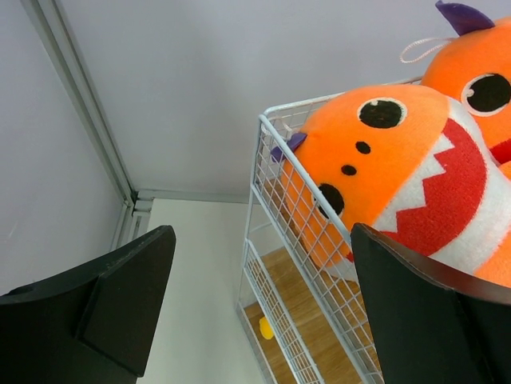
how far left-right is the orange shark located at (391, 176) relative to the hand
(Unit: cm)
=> 6.3 centimetres to the right.
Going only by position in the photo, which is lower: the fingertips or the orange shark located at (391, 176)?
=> The fingertips.
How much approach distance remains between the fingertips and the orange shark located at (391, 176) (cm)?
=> 2.2 centimetres.
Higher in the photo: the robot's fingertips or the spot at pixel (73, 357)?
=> The robot's fingertips.
